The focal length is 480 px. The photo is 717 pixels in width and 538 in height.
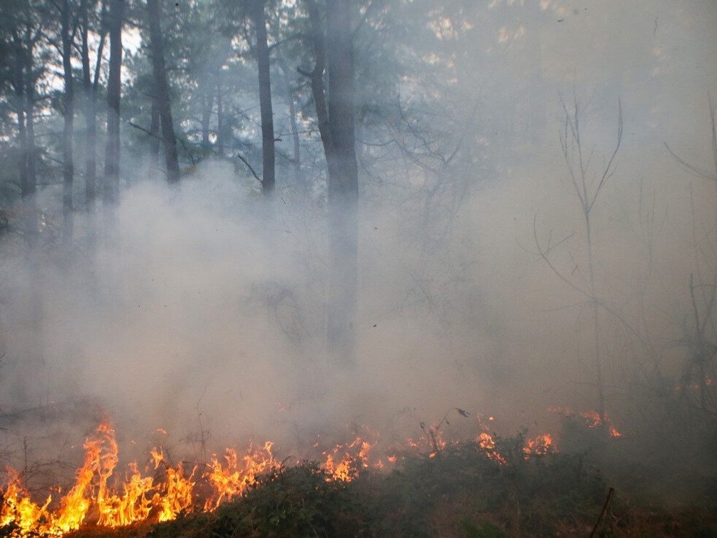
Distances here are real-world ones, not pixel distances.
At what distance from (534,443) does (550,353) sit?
212 centimetres

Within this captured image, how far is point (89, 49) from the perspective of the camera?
42.0 feet

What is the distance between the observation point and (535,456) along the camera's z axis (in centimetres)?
450

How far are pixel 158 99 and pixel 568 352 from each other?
9787 millimetres

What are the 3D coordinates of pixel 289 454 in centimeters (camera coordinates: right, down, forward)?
(-89, 239, 623)

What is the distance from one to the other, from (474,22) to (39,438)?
33.1 ft

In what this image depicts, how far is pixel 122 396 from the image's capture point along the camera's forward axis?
729 cm

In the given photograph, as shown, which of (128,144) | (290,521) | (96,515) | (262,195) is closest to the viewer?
(290,521)

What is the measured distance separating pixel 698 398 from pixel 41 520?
6626 millimetres

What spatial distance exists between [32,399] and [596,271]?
905 cm

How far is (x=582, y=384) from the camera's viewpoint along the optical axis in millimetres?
6611

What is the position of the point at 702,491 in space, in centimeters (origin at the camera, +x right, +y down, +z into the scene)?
(291, 188, 408)

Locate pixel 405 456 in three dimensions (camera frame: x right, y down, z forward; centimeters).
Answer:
(49, 194, 501)

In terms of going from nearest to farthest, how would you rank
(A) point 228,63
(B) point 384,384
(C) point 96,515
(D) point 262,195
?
(C) point 96,515 → (B) point 384,384 → (D) point 262,195 → (A) point 228,63

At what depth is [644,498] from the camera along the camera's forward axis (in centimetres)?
401

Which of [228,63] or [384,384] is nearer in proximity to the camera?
[384,384]

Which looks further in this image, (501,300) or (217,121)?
(217,121)

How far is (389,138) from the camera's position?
10.3 metres

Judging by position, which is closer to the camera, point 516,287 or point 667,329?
point 667,329

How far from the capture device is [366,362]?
769 cm

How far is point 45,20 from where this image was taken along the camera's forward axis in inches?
448

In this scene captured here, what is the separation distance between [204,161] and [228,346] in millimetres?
5876

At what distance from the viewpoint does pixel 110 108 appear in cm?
1203
